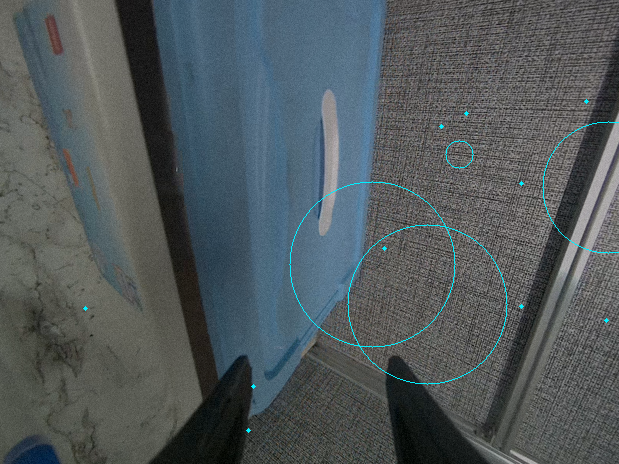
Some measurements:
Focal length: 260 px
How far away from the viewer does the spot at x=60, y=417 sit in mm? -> 268 millimeters
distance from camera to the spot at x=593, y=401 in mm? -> 472 millimeters
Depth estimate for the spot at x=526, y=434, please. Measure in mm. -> 546 millimeters
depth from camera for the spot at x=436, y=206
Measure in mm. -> 553 millimeters
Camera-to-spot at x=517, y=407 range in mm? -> 515 millimeters
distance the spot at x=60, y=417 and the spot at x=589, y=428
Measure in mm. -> 825 millimeters
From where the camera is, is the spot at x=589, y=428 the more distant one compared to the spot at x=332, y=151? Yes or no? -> Yes
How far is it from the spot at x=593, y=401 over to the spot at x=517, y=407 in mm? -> 125 millimeters
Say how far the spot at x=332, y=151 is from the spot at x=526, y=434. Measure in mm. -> 725 millimeters
